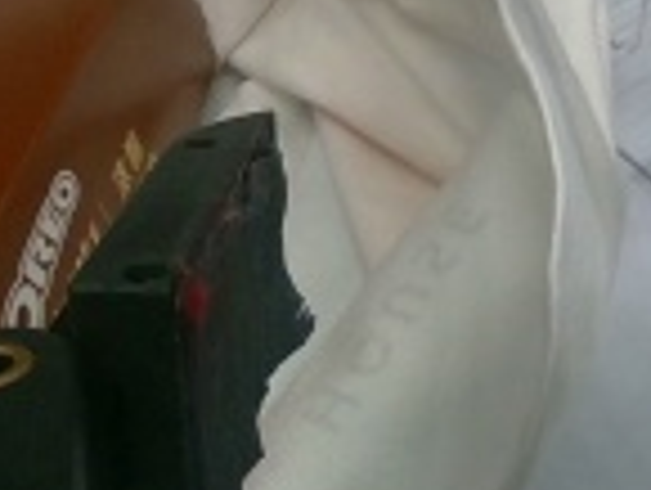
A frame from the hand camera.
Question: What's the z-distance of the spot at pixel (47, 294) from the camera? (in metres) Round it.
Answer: Depth: 0.19 metres.

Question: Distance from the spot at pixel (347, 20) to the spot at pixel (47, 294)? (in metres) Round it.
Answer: I get 0.12 metres.

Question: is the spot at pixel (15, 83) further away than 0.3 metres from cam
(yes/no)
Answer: no

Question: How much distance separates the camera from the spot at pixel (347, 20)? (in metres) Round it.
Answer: Roughly 0.27 metres from the viewpoint.

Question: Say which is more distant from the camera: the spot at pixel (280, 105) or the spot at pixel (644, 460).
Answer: Looks like the spot at pixel (280, 105).

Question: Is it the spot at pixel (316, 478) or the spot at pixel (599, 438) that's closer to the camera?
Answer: The spot at pixel (316, 478) is in front.

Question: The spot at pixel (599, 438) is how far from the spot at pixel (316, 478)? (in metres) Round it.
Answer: About 0.08 metres, straight-line.

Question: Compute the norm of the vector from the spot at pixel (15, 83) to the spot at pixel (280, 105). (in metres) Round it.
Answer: Approximately 0.09 metres.

